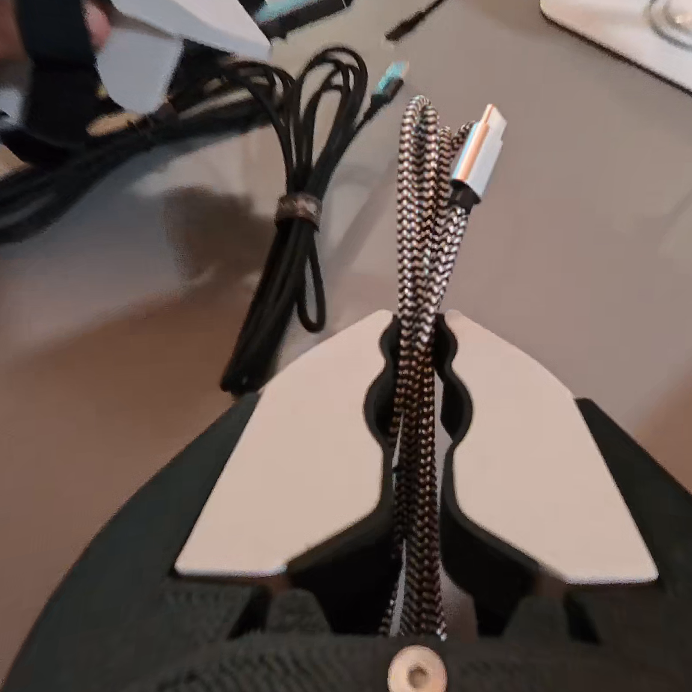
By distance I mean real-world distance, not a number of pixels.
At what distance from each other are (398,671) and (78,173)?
29.8 cm

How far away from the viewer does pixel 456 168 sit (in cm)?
11.8

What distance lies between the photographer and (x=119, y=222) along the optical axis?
0.918 feet

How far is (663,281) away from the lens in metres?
0.23

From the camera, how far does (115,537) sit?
74mm

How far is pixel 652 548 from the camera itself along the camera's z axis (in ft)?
0.20

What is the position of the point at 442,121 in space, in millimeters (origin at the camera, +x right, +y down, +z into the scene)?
(66, -147, 310)

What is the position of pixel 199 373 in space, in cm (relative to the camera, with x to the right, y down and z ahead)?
(-6.1, 1.2, 22.8)

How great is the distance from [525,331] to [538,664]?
0.19 m

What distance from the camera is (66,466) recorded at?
0.21 m

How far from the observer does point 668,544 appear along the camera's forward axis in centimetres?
6.3

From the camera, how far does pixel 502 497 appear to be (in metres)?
0.07

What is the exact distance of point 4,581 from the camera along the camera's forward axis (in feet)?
0.63

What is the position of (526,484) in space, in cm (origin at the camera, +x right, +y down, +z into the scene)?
(3.0, 2.2, 7.4)
